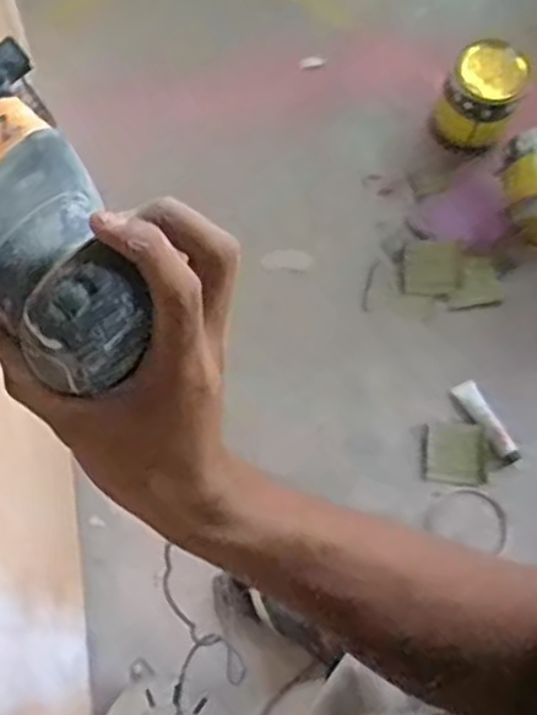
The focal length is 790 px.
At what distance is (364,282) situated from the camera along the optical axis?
168.4cm

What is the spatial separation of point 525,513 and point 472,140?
2.535 feet

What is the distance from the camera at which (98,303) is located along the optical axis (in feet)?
0.965

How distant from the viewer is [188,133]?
1.955m

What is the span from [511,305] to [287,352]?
0.482 m

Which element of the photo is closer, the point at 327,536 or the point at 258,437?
the point at 327,536

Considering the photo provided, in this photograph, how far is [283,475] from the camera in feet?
5.212

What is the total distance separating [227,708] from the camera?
4.442 feet

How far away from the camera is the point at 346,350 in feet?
5.355

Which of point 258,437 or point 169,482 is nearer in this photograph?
point 169,482

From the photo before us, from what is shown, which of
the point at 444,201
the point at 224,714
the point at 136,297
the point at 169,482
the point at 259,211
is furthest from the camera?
the point at 259,211

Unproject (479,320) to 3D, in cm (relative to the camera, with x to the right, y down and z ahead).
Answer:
(43.4, -8.0, 168.4)

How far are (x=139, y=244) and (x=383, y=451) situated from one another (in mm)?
1357

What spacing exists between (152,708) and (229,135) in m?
1.276

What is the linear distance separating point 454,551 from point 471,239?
4.485ft

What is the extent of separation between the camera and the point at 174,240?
33.1cm

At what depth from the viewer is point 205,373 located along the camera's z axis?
1.093ft

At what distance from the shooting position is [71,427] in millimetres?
345

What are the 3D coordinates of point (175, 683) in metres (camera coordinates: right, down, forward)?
(-0.159, 0.546, 1.351)

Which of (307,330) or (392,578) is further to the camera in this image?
(307,330)

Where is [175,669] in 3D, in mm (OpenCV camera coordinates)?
(-159, 521, 1350)

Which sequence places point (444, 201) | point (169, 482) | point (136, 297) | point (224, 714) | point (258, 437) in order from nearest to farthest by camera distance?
point (136, 297) → point (169, 482) → point (224, 714) → point (258, 437) → point (444, 201)

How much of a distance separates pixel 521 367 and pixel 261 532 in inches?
53.55
